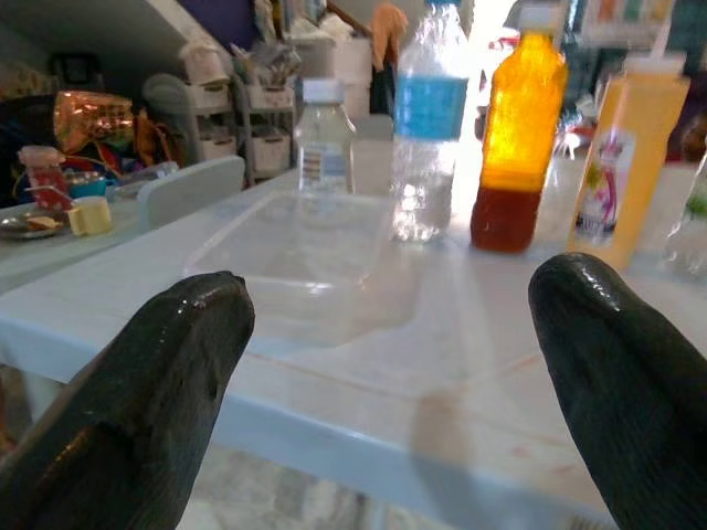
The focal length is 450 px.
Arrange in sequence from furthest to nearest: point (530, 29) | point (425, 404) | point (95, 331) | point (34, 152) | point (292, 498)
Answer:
point (34, 152)
point (292, 498)
point (530, 29)
point (95, 331)
point (425, 404)

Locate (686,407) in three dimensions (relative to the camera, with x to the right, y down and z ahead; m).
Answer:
(0.044, 0.019, 0.059)

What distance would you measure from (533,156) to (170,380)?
1.178 ft

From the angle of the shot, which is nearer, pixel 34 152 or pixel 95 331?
pixel 95 331

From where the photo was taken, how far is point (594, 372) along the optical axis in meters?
0.076

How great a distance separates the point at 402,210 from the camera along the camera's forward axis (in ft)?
1.383

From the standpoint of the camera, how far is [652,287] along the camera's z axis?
1.158 feet

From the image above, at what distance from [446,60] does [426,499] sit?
0.315m

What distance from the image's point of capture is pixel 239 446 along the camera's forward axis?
230mm

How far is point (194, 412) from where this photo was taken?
0.073 metres

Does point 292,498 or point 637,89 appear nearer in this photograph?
point 637,89

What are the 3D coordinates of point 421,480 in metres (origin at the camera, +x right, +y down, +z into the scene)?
(0.031, 0.097, 0.199)

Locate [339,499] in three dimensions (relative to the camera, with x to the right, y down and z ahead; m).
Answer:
(-0.028, 0.515, 0.971)

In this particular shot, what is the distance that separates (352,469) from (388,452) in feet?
0.064

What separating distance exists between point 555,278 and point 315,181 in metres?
0.352

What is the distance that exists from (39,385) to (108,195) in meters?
1.198

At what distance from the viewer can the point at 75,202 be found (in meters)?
1.103

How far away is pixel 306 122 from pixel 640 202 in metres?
0.285

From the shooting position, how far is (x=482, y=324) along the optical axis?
301 millimetres

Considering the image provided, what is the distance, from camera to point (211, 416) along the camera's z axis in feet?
0.271

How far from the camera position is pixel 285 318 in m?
0.278

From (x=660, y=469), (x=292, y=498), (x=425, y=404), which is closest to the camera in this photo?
(x=660, y=469)
